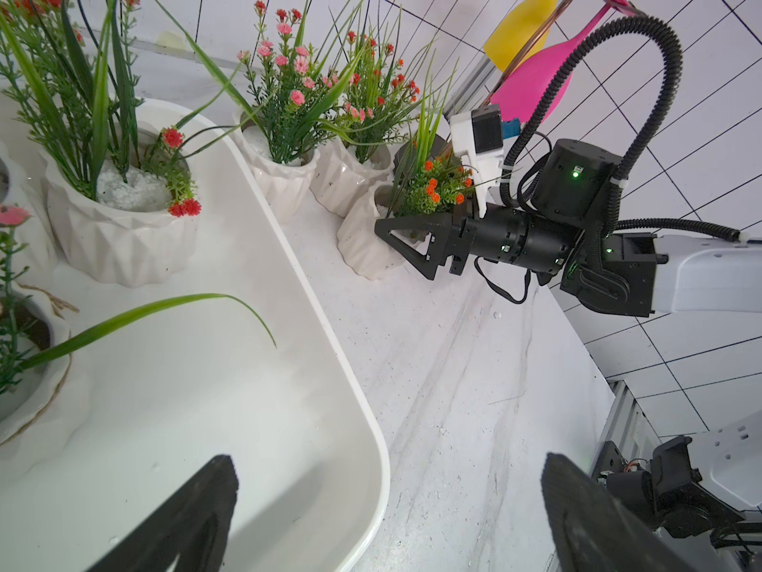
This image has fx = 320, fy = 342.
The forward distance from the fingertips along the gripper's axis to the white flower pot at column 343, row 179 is 329mm.
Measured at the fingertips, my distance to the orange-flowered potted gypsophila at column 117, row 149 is 244mm.
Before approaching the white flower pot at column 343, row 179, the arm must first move 44mm left and 22mm up.
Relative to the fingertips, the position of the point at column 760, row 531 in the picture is lower.
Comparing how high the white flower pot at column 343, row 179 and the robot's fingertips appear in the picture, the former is higher.
